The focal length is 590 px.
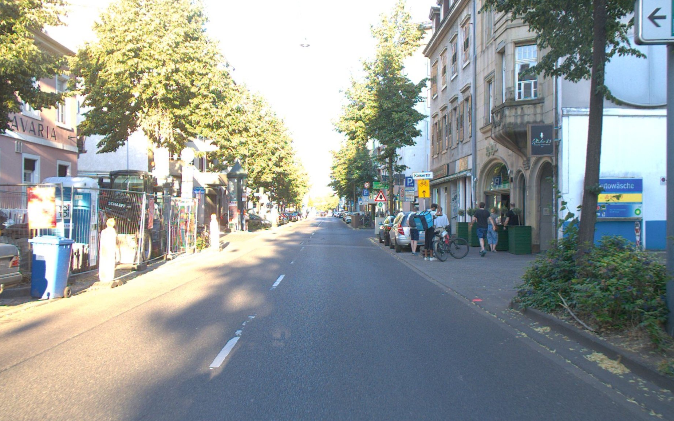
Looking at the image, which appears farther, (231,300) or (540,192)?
(540,192)

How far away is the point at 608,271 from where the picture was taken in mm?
7117

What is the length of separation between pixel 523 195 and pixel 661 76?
6409mm

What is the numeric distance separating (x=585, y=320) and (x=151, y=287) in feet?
28.5

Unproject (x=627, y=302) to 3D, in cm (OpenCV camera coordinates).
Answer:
(336, 102, 680)

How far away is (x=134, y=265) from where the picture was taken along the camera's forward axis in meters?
15.9

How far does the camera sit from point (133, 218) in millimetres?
17007

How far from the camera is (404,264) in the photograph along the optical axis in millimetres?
18536

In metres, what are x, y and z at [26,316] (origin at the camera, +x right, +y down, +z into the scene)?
(-4.71, 1.53, 8.94)

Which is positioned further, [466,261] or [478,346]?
[466,261]

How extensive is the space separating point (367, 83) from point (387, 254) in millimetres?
12978

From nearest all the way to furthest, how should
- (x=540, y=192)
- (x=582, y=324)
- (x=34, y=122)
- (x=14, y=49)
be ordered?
(x=582, y=324)
(x=14, y=49)
(x=540, y=192)
(x=34, y=122)

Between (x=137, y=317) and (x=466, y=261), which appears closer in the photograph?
(x=137, y=317)

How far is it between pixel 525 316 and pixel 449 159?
26.6m

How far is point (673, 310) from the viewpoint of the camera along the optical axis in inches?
262

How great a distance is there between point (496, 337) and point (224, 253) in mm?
17233

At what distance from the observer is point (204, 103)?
961 inches

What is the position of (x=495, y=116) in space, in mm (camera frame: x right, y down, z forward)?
(5956, -3379, 22113)

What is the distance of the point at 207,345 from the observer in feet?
22.5

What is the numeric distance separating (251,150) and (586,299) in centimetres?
4347

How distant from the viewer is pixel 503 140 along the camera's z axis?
21.8 metres

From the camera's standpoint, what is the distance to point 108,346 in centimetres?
680

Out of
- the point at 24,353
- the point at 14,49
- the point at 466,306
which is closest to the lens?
the point at 24,353
